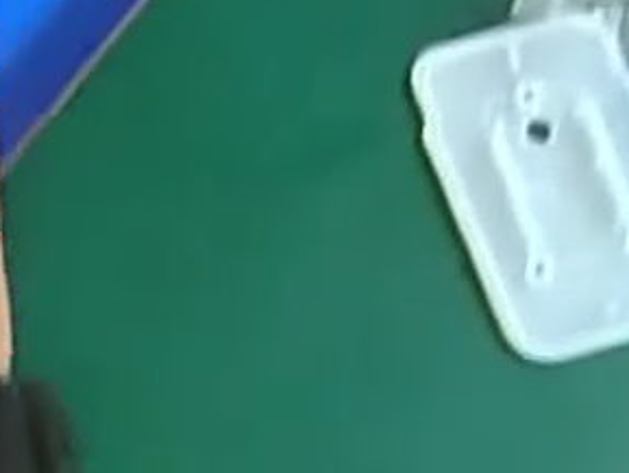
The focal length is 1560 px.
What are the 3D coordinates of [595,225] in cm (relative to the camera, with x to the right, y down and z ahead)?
(5.5, -0.2, 31.2)

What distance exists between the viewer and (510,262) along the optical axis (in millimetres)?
309

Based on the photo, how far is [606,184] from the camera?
12.38 inches

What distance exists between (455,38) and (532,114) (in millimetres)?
22

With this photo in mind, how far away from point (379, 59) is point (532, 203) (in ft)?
0.142

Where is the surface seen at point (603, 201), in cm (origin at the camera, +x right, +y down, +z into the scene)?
(5.7, -0.7, 31.3)

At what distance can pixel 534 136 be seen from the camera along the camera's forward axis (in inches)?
12.53

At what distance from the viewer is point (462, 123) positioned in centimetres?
31.7

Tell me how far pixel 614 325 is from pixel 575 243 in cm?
1.8

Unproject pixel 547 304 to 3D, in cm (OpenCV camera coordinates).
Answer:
(4.5, 1.3, 30.5)

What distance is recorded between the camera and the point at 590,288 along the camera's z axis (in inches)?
12.08

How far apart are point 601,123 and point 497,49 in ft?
0.085

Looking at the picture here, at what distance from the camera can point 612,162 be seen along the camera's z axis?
1.038 ft

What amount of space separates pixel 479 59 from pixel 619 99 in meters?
0.029

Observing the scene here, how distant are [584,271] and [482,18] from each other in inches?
2.24

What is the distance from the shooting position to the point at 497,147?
0.317 m

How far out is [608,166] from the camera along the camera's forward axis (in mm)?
316

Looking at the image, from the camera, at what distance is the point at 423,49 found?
32.2 cm
